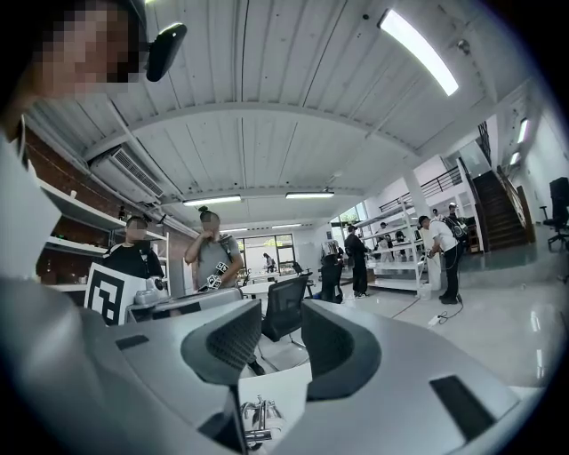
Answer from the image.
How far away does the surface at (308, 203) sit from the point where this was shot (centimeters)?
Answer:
I'd estimate 396.9 cm.
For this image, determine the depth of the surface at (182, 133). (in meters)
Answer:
That's 1.306 m.
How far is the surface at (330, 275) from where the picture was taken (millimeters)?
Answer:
The camera is 1877 mm from the surface at (330, 275).
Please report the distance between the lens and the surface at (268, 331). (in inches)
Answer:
The depth is 47.3 in.
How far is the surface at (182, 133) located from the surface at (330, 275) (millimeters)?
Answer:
My estimate is 2881 mm.
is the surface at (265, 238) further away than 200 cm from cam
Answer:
Yes
